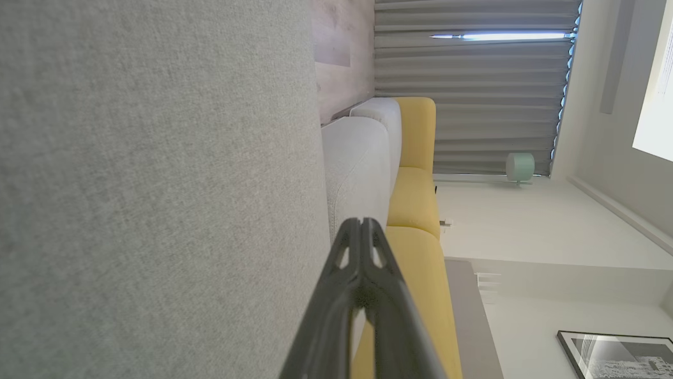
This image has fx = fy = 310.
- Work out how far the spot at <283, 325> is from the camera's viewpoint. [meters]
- 0.25 metres
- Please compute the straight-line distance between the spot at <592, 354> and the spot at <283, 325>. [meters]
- 1.97 metres
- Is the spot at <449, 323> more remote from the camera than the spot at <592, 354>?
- no
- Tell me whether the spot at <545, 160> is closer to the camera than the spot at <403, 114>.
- no
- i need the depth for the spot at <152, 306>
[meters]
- 0.13 metres
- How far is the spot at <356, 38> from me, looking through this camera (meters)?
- 2.43 metres
